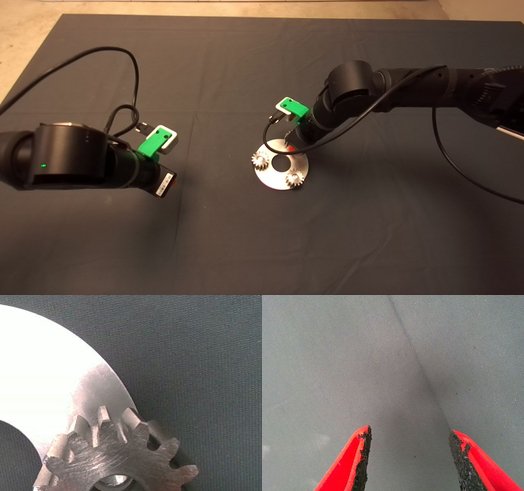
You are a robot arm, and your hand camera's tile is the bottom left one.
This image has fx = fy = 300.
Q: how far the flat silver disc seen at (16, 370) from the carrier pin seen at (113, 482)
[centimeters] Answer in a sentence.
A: The carrier pin seen at (113, 482) lies at a distance from the flat silver disc seen at (16, 370) of about 5.5cm.
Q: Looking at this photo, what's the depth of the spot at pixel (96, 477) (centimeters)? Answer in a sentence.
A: From where the picture was taken, the spot at pixel (96, 477) is about 7.0cm away.
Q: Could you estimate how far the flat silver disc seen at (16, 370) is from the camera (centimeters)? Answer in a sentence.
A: Seen from the camera, the flat silver disc seen at (16, 370) lies at a depth of 11.0cm.
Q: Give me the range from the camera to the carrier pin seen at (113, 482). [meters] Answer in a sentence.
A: The carrier pin seen at (113, 482) appears at a camera distance of 0.097m.
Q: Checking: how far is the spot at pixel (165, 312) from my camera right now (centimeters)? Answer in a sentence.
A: The spot at pixel (165, 312) is at a depth of 12.3cm.
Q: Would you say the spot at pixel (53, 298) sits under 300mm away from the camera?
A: yes
